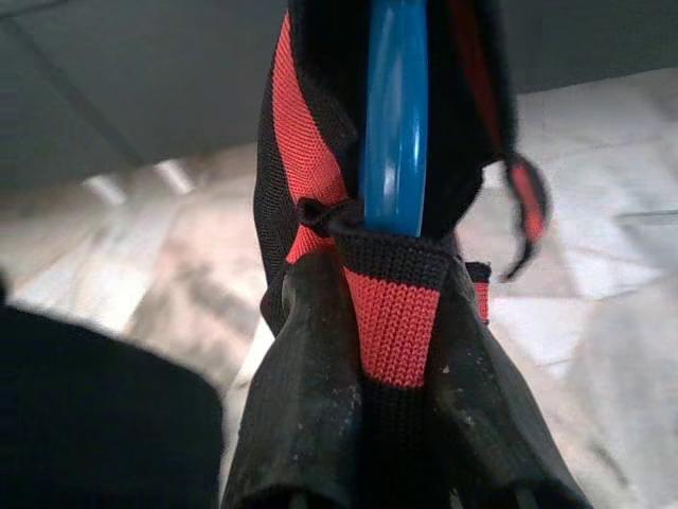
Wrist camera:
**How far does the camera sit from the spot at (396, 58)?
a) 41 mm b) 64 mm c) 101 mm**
b)

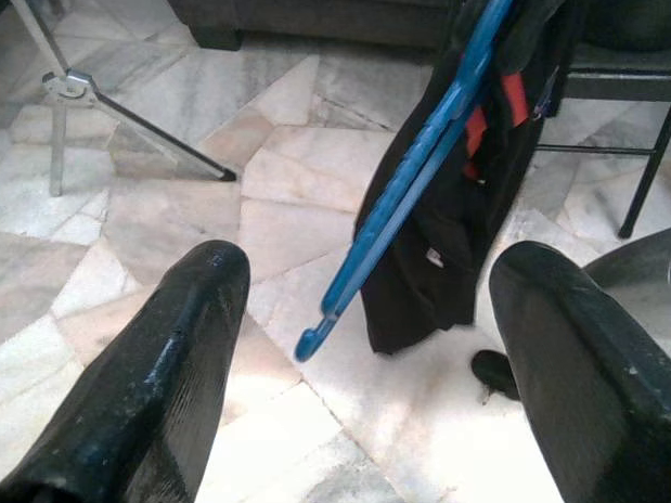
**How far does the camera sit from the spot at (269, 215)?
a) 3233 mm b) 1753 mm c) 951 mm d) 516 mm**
c)

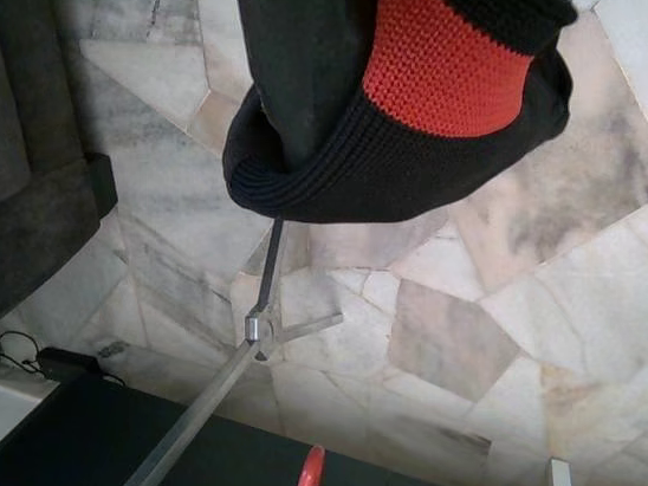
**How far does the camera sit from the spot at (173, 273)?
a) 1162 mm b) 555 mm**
a)

